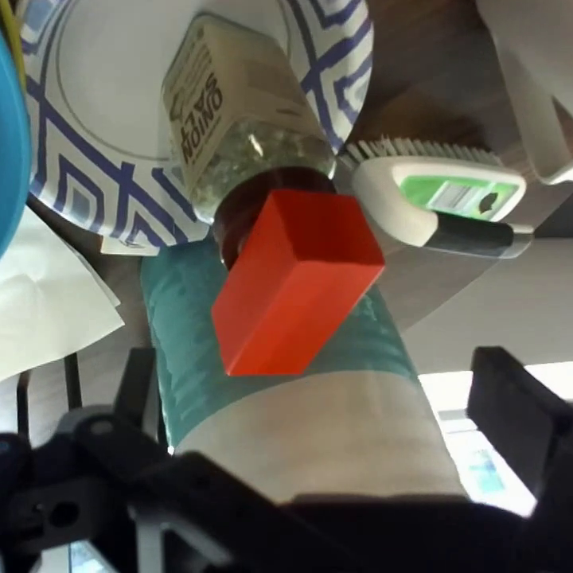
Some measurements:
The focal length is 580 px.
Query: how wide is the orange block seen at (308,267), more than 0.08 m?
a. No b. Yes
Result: a. No
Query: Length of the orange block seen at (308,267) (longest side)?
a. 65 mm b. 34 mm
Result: a. 65 mm
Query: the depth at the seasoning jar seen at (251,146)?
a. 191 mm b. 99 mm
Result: a. 191 mm
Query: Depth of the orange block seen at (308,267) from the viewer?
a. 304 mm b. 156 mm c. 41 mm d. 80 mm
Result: b. 156 mm
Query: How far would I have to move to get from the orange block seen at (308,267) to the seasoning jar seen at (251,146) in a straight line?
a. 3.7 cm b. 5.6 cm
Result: b. 5.6 cm
